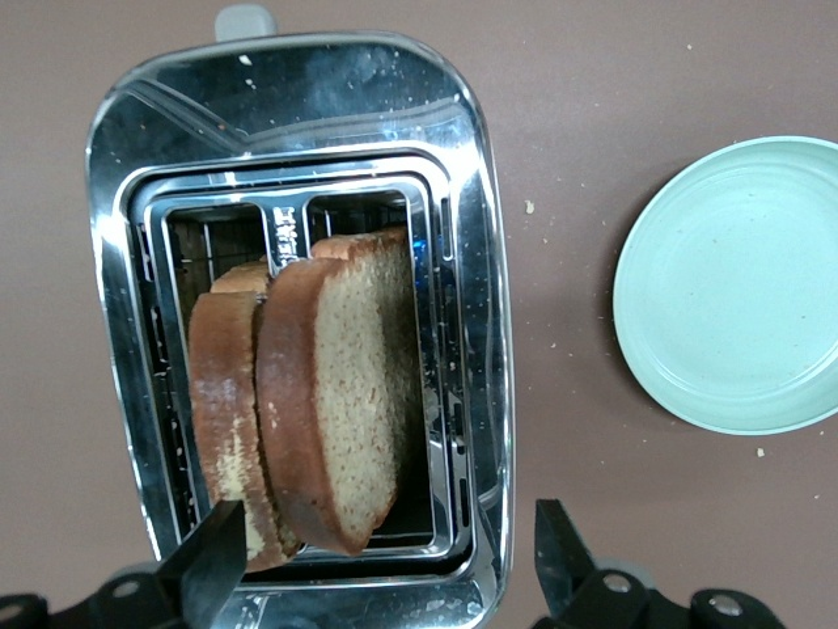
(1) Which way, closer to the camera or farther from it, must the mint-green plate seen at (726, 282) be carried to arrive at the bread slice seen at (338, 353)?
Solution: closer
(2) What horizontal direction, left or right, takes the mint-green plate seen at (726, 282) to the bread slice seen at (338, 353) in this picture?
Solution: left
(3) Taking the mint-green plate seen at (726, 282) as reference, does the toaster seen at (240, 151) lie to the right or left of it in the picture?
Solution: left
